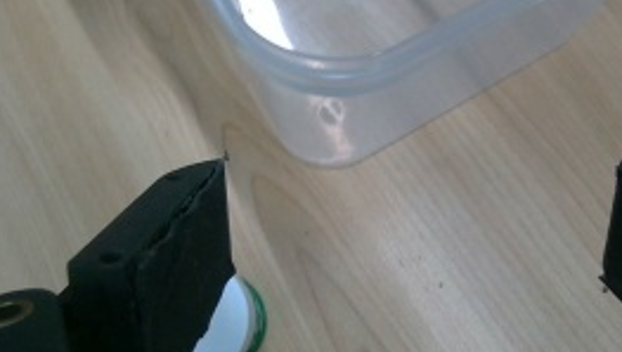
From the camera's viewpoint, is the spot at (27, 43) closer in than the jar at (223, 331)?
no
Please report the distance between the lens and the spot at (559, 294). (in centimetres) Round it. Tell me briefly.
About 21cm.
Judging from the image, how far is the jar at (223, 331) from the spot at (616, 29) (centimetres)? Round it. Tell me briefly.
Around 24cm.
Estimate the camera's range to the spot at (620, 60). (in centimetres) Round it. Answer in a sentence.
The spot at (620, 60) sits about 24cm away.
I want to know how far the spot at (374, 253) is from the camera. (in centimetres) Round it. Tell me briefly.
Roughly 22cm.
